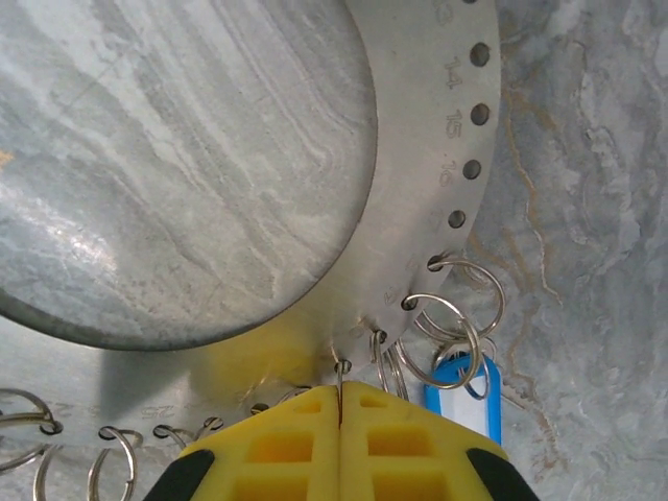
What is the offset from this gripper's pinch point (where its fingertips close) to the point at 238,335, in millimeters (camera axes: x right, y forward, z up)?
(-23, 0, 16)

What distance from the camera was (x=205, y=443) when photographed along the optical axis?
0.067m

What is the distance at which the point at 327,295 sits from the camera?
95 mm

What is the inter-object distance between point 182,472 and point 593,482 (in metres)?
0.162

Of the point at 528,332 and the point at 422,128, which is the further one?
the point at 528,332

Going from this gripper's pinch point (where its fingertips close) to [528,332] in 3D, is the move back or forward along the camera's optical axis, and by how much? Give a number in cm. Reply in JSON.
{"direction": "forward", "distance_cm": 2.2}

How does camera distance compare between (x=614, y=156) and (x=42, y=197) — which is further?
(x=614, y=156)

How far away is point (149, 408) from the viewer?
95mm

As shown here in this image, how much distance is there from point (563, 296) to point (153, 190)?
108 mm

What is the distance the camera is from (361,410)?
0.077 meters

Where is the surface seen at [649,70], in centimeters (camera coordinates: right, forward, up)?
(7.3, 9.4, 4.2)

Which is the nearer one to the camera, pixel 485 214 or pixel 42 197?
pixel 42 197

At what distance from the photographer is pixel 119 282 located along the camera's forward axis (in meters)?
0.083

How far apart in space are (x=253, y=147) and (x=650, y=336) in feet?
0.446

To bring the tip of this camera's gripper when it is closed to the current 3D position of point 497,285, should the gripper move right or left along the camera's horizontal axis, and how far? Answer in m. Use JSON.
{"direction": "right", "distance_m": 0.041}

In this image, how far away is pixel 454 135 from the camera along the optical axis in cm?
8.7

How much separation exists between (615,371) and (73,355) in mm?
155

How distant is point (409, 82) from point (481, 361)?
2.90 inches

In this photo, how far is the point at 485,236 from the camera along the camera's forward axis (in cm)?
10.0

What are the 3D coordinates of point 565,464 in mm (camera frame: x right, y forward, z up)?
(82, 144, -77)

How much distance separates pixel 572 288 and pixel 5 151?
0.134m

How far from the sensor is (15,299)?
0.261 feet

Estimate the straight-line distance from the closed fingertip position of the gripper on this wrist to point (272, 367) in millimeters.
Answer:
19

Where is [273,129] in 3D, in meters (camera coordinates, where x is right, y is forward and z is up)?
(-0.012, 0.079, 0.024)

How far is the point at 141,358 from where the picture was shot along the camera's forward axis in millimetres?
90
